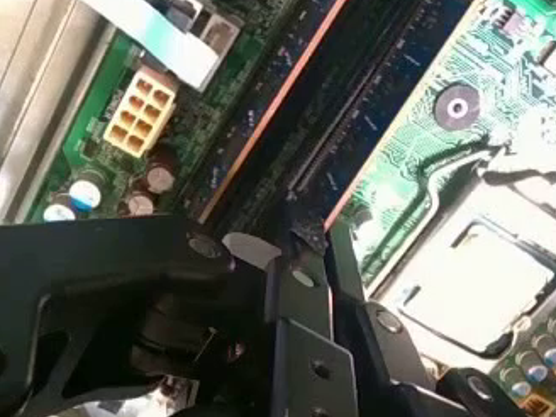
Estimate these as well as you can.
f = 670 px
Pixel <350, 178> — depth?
15.6 cm
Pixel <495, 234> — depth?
18.3 cm
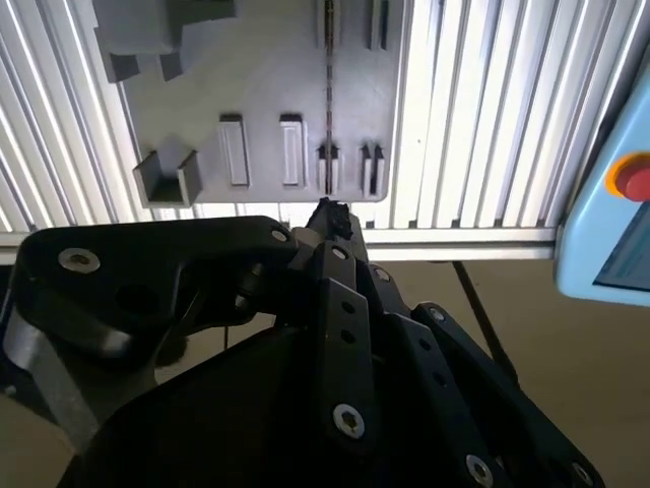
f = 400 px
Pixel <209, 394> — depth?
6.5 cm
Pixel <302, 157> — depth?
32.3 cm
